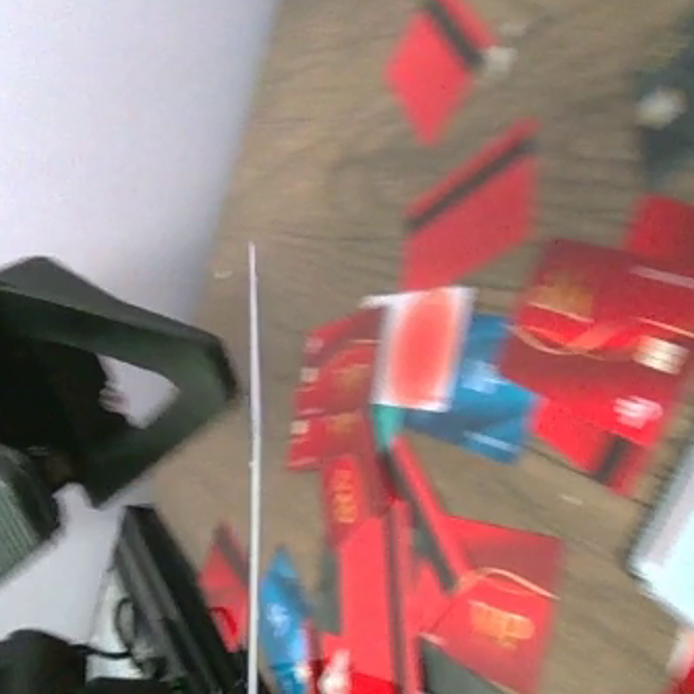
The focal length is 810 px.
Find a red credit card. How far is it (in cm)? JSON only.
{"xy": [616, 326], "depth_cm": 26.2}
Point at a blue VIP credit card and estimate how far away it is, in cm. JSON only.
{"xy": [485, 419], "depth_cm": 31.5}
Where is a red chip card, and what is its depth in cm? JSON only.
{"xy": [444, 44], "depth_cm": 39.1}
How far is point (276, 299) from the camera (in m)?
0.534
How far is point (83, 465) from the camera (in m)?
0.208
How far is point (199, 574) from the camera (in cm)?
57.7
